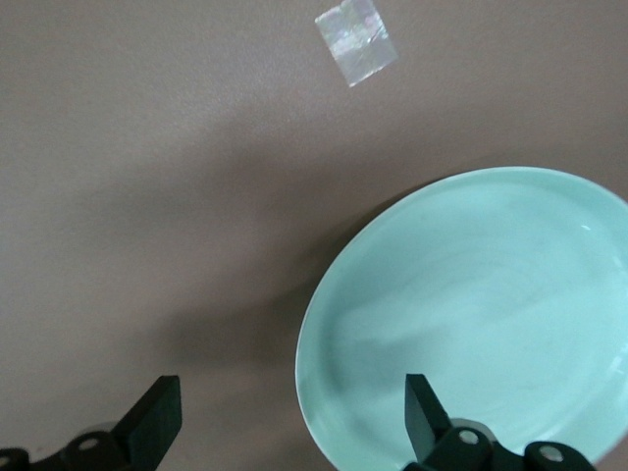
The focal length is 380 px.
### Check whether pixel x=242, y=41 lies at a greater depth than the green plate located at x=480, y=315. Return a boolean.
False

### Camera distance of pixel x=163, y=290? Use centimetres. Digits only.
17.4

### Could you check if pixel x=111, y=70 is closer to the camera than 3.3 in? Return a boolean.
False

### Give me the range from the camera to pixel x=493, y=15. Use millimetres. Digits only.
156

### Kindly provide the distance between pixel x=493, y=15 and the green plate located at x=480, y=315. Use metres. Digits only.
0.136

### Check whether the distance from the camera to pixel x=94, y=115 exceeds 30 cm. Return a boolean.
False

